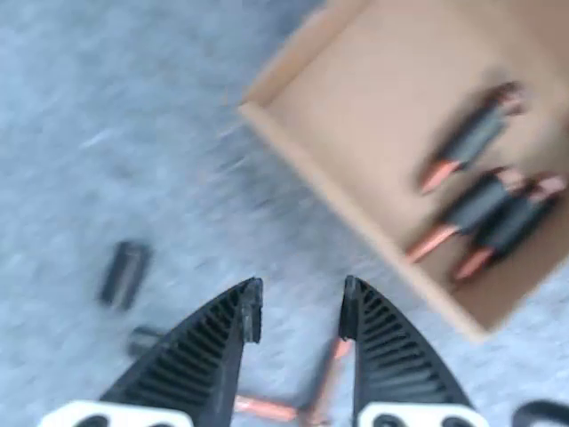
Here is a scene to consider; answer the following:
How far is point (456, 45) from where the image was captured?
0.718 ft

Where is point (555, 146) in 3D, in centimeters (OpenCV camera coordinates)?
(14.7, -3.8, 22.8)

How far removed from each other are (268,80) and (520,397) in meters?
0.233

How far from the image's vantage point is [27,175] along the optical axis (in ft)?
0.693

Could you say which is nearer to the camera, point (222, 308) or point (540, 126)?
point (222, 308)

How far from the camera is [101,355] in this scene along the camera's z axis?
0.224 metres

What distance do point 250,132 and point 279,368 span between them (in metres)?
0.135

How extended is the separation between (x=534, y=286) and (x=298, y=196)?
123 millimetres

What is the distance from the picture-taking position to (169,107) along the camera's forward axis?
0.699 feet

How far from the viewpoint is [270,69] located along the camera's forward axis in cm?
16.5

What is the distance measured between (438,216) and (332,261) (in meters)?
0.065

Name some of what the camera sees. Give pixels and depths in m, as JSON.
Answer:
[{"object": "bolts", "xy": [265, 410], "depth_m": 0.226}]

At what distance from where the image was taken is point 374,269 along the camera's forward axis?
0.748 feet

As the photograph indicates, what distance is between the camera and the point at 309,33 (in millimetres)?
168

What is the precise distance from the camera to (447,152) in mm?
214

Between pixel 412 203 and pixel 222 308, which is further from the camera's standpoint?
pixel 412 203

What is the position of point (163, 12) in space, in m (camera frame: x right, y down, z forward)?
(-0.068, -0.104, 0.209)
